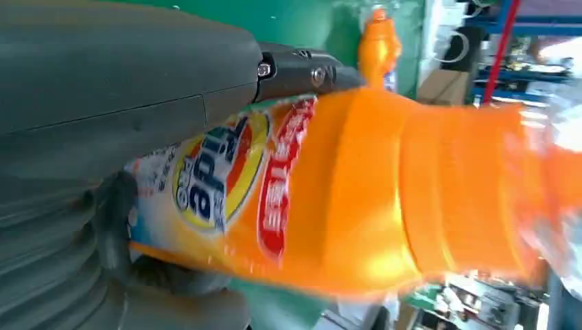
What depth does the camera see point (364, 62) at?

Approx. 18.8 inches.

